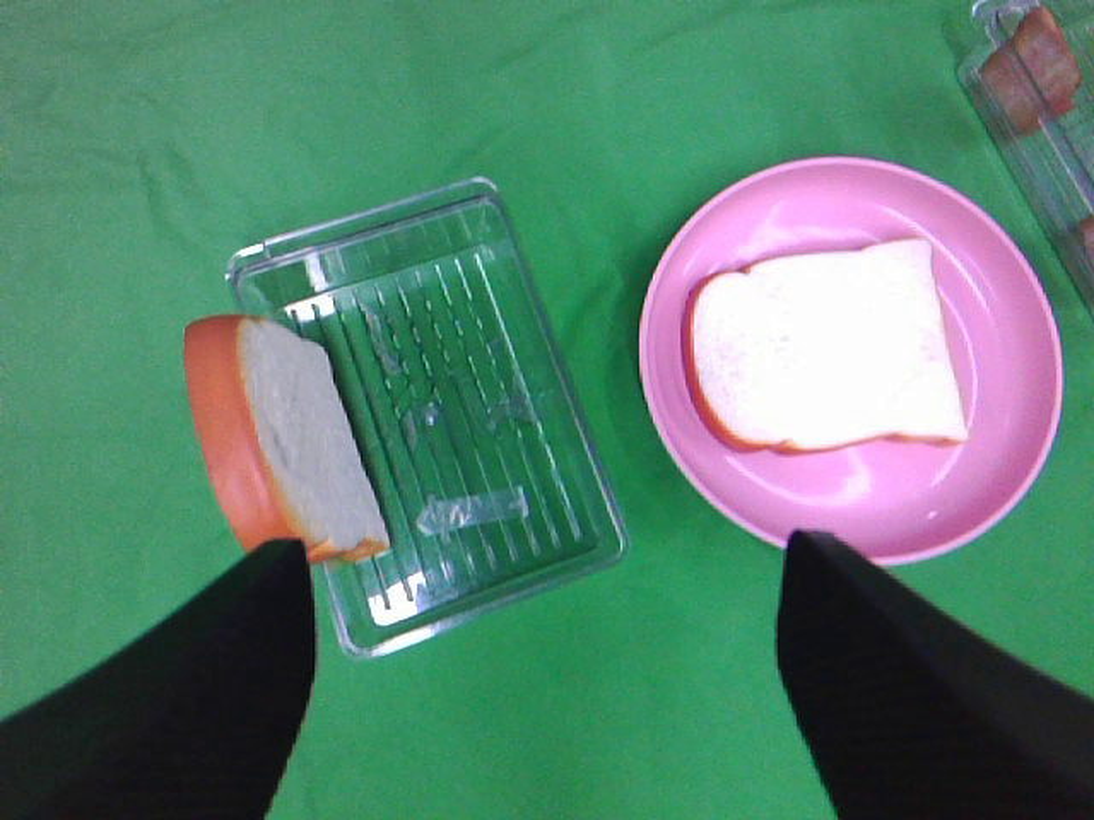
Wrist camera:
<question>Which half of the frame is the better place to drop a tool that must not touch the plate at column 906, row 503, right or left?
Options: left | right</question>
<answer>left</answer>
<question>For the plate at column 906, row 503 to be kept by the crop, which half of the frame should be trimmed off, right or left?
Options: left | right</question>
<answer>left</answer>
